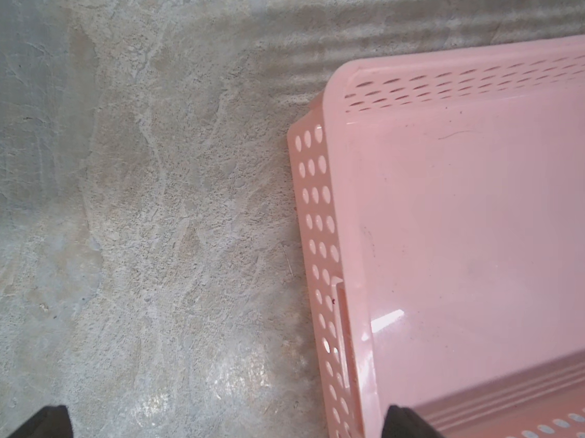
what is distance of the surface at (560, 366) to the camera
321 mm
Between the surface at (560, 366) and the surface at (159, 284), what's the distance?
321 mm
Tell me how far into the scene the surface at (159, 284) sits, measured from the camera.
208 mm
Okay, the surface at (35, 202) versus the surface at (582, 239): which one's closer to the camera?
the surface at (35, 202)
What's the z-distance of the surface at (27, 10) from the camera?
175 mm
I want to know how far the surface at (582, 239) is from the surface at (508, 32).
165 mm
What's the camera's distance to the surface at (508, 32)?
290 mm
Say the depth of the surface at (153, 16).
200 mm
